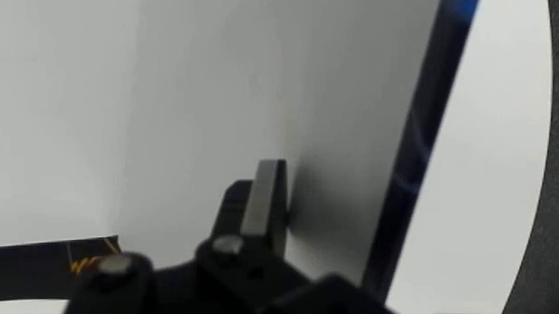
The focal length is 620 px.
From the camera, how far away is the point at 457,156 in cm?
48.6

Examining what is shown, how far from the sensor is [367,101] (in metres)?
0.128

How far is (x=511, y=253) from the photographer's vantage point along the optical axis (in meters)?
0.584

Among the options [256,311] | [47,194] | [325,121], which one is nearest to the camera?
[256,311]

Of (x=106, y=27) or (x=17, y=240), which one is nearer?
(x=106, y=27)

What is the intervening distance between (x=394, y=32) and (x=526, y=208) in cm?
48.9

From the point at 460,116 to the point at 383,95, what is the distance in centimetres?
36.0

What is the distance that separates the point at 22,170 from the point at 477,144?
0.336m

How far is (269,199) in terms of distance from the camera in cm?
13.4

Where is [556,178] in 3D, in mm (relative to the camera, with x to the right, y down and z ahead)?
(824, 63, 1777)

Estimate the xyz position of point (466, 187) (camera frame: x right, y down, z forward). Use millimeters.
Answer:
(158, 26, 511)

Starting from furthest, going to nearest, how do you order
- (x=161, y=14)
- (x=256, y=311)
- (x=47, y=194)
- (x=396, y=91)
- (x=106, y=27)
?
(x=47, y=194)
(x=106, y=27)
(x=161, y=14)
(x=396, y=91)
(x=256, y=311)

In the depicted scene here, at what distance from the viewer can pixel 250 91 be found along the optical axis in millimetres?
180

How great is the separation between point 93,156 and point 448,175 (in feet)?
0.961

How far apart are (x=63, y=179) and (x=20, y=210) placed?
0.98 inches

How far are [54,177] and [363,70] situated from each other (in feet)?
0.729

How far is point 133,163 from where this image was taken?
0.302 metres

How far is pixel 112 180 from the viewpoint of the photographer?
32.1cm

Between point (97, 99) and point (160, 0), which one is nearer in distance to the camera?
point (160, 0)

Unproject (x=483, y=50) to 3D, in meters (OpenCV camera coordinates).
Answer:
(0.149, -0.078, 0.435)

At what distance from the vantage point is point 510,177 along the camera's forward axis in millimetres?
526

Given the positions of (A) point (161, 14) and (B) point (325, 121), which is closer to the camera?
(B) point (325, 121)

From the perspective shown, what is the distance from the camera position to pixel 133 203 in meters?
0.305
